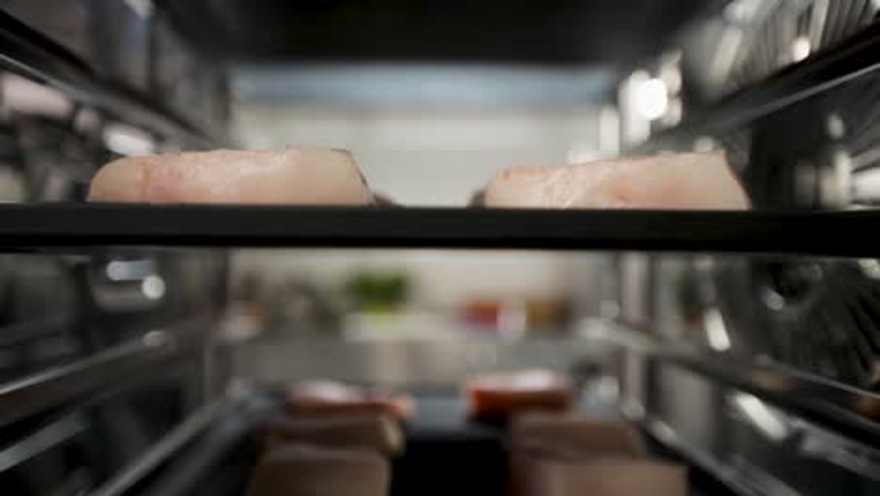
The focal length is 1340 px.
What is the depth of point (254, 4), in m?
2.484
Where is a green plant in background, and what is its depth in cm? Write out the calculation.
Position in the image: (377, 290)
Opposite edges: (345, 290), (408, 288)
Size in the image = sqrt((408 - 345)**2 + (290 - 288)**2) = 63 px
Physical size ~ 22.0 cm
Distance = focal length * physical size / size in the image = 1340 * 22.0 / 63 = 467.9 cm
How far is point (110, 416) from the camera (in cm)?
254.0
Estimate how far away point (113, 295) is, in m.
2.593
